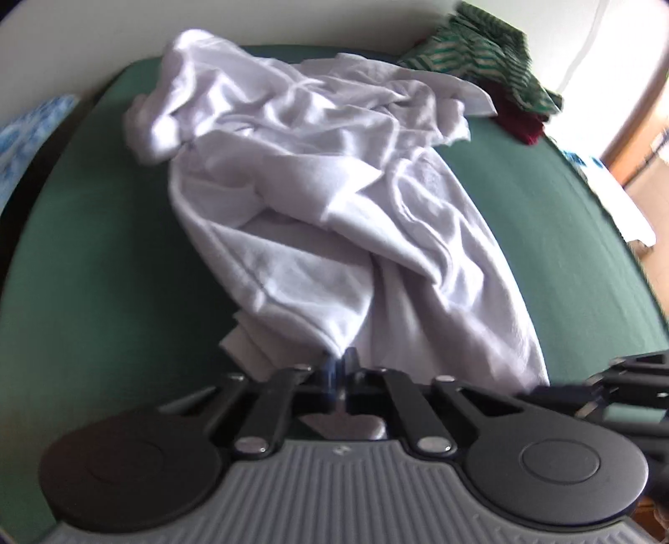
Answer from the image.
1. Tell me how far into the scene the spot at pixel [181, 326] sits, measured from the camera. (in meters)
In this image, the depth of the spot at pixel [181, 326] is roughly 0.167 m.
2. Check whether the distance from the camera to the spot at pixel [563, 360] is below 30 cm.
Yes.
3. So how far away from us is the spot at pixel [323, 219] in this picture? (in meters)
The spot at pixel [323, 219] has a depth from the camera of 0.177 m.
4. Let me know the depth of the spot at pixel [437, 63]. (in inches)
Along the camera's viewing axis, the spot at pixel [437, 63] is 16.7 in out.
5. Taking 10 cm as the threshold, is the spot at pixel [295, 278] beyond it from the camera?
Yes.
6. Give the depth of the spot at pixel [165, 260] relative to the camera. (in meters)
The camera is separated from the spot at pixel [165, 260] by 0.187 m.
